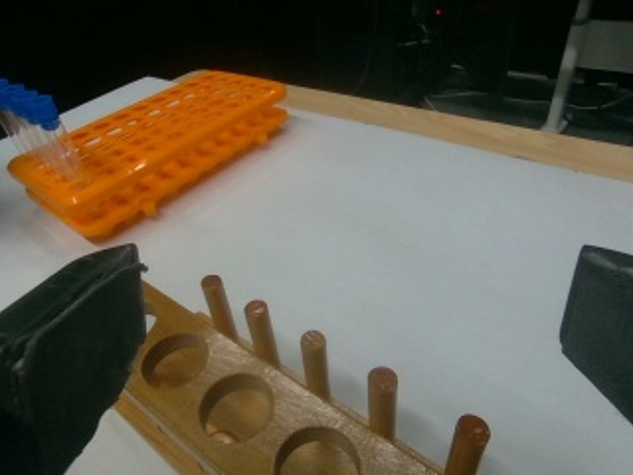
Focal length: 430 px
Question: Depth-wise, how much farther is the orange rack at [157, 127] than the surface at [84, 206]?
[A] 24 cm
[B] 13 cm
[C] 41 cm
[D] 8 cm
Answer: [D]

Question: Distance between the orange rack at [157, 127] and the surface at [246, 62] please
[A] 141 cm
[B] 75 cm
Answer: [A]

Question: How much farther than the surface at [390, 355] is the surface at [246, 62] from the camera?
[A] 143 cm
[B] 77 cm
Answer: [A]

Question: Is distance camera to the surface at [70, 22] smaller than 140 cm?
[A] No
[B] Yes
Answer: [B]

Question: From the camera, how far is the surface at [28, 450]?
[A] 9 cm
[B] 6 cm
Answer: [B]

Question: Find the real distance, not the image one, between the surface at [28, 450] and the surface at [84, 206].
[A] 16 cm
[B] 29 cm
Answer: [B]

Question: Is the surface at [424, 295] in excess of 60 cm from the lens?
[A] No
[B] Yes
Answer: [A]

